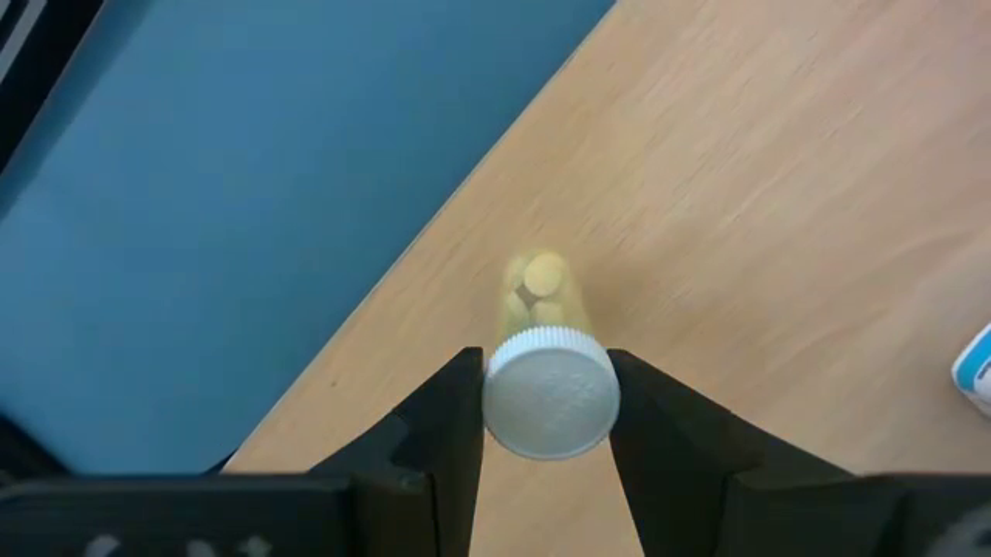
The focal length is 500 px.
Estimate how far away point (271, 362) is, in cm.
22.7
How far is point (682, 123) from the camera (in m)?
0.152
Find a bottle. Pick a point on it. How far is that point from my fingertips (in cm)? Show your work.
Where the fingertips would meet: at (546, 370), depth ~ 11.0 cm
Bottle: at (552, 386), depth ~ 9.5 cm
Ahead = object depth - fingertip depth = 9.5 - 11.0 = -1.5 cm
Right of the fingertips ~ 0.0 cm
Down from the fingertips ~ 0.0 cm
Straight-line distance = sqrt(ahead**2 + right**2 + down**2) = sqrt((-1.5)**2 + 0.0**2 + 0.0**2) = 1.5 cm
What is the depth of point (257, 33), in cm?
20.5
